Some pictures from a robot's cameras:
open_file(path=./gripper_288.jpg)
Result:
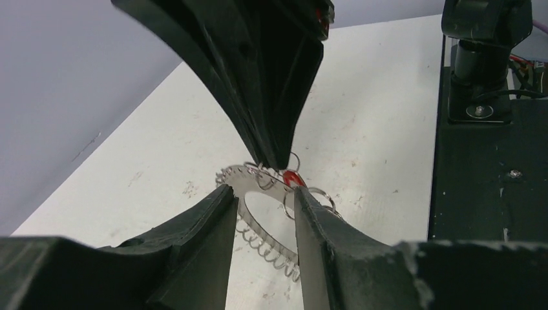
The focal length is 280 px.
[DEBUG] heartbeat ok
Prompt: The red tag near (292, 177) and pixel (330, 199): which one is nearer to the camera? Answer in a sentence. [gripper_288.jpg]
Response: The red tag near (292, 177) is closer to the camera.

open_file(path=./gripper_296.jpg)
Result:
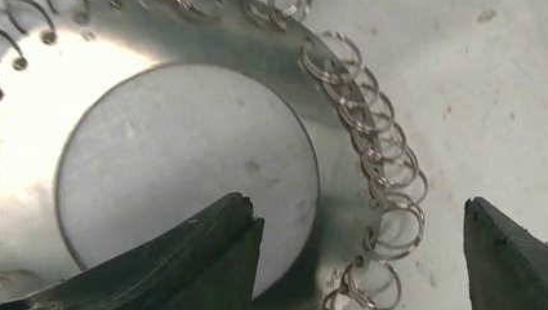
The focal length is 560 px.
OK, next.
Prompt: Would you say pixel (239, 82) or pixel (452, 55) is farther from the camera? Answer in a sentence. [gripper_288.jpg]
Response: Pixel (452, 55) is further away.

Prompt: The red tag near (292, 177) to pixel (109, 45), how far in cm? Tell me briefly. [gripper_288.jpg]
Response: About 74.7 cm, straight-line.

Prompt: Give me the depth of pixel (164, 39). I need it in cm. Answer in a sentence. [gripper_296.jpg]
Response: Pixel (164, 39) sits about 19.9 cm away.

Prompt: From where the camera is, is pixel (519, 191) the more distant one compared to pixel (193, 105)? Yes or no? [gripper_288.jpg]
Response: no

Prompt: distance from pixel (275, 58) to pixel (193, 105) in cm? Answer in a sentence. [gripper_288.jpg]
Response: That's roughly 54.9 cm.

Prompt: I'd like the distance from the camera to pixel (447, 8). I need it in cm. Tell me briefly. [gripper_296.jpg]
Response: 22.7 cm, roughly.

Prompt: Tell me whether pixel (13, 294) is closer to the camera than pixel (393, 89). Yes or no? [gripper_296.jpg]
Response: yes

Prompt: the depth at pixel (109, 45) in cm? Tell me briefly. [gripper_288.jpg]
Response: Close to 71.0 cm.

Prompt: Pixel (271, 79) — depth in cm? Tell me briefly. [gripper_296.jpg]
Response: 20.7 cm.

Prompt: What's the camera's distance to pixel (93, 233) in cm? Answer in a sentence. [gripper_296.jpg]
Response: The depth is 19.2 cm.

